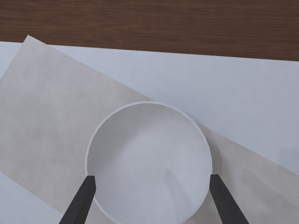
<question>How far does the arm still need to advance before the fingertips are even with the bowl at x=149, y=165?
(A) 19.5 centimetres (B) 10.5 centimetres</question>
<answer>B</answer>
